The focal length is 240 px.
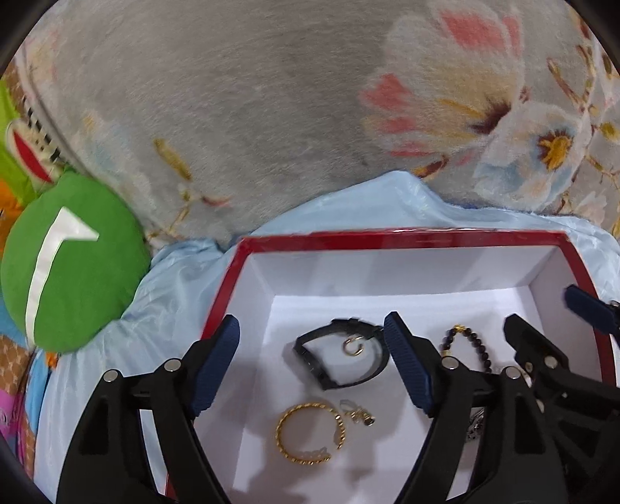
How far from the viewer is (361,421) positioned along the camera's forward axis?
158 mm

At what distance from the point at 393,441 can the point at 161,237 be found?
0.434m

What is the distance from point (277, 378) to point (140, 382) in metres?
0.157

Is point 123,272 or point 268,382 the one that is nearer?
point 268,382

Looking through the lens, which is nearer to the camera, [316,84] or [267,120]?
[316,84]

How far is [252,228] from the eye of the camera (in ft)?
1.056

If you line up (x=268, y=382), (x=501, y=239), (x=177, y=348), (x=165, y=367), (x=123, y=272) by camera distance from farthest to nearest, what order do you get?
(x=123, y=272) > (x=177, y=348) > (x=268, y=382) > (x=501, y=239) > (x=165, y=367)

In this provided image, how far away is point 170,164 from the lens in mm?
238

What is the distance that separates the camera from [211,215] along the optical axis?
310 mm

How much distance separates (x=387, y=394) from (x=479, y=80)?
0.965 feet

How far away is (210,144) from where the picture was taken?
0.725 feet

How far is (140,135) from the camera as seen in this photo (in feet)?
0.661

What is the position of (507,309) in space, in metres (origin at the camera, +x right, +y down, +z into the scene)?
(0.215, 0.063, 0.189)

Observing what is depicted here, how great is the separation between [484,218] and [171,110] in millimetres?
376

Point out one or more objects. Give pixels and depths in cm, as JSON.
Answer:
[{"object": "black watch", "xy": [336, 358], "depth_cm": 20.3}]

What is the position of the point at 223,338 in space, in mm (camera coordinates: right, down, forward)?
(-36, 37, 92)

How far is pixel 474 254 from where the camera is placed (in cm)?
17.6

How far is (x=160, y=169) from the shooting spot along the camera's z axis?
0.802 ft
